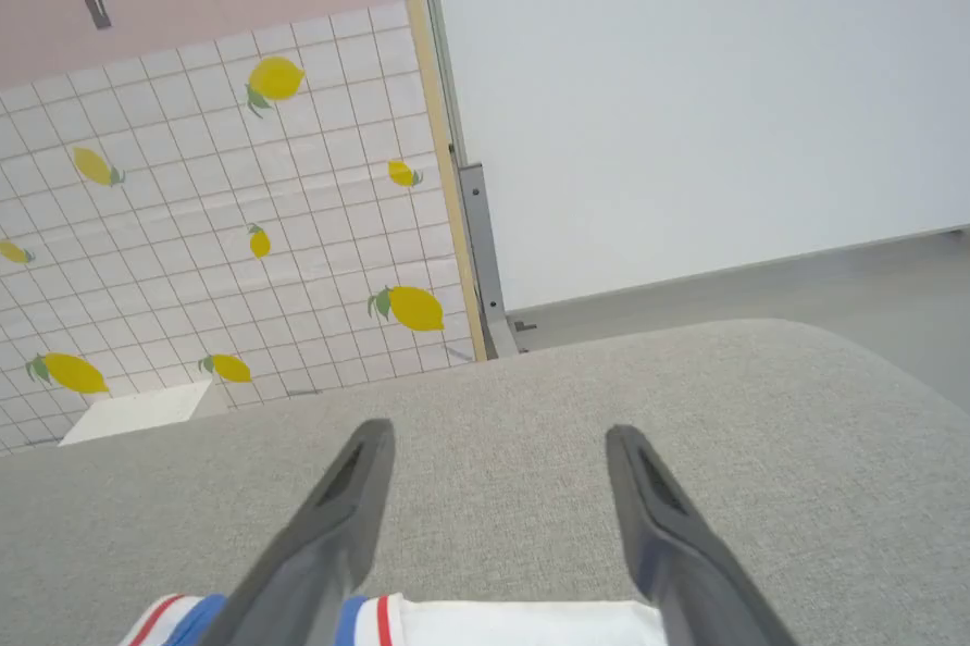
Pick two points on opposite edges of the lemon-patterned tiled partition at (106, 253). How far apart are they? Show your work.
Actual span ≈ 49.2 cm
Edges: (72, 73), (133, 391)
Span in pixels = √((133 - 72)² + (391 - 73)²) = 324 px
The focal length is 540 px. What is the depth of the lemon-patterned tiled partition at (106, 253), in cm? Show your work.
Depth = focal length · actual span / span in pixels = 540 · 49.2 / 324 = 82.0 cm
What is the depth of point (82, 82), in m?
0.676
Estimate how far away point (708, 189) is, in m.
1.030
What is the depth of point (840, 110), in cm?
97.1
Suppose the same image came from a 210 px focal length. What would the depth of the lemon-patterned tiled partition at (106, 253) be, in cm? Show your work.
Depth = focal length · actual span / span in pixels = 210 · 49.2 / 324 = 31.9 cm
